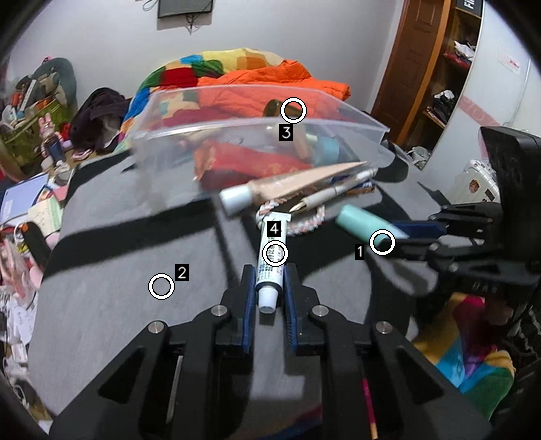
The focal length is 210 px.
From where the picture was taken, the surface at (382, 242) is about 15 cm away.
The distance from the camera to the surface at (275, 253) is 13 cm.
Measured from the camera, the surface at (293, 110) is 27 cm away.
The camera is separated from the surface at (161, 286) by 12 cm.
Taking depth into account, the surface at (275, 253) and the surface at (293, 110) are 23 cm apart.
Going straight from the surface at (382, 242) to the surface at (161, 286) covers 17 cm.
